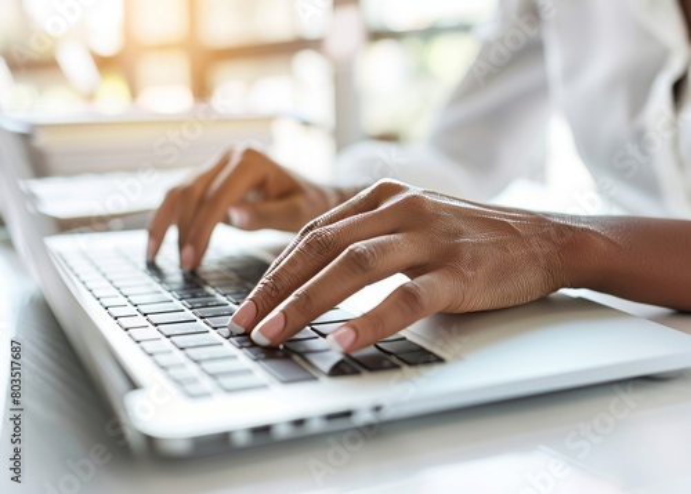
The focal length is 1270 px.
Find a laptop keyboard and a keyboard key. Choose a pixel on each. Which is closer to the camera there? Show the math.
Laptop keyboard: pixel (203, 322), depth ~ 59.9 cm
Keyboard key: pixel (330, 363), depth ~ 52.7 cm
Comparison: 52.7 < 59.9
Closer to the camera: keyboard key
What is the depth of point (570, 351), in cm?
55.3
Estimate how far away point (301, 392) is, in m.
0.497
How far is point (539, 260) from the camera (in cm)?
62.2
